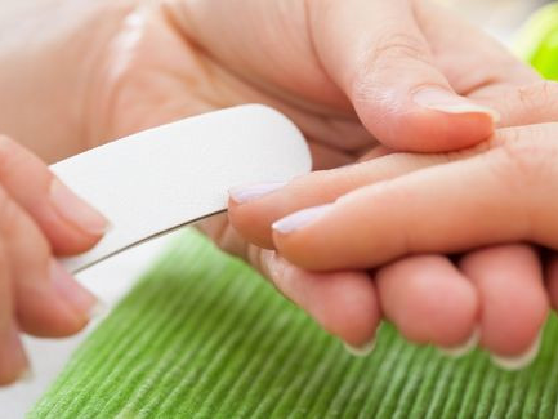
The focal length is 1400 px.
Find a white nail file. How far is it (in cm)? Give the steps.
Position in the image: (181, 172)
Opposite edges: (62, 259), (297, 130)
Size in the image = sqrt((297 - 62)^2 + (259 - 130)^2) = 268 px
Physical size: about 5.2 cm
Distance = focal length * physical size / size in the image = 1400 * 5.2 / 268 = 27.2 cm
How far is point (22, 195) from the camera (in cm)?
23.8
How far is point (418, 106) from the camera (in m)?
0.262
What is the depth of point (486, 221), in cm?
24.0
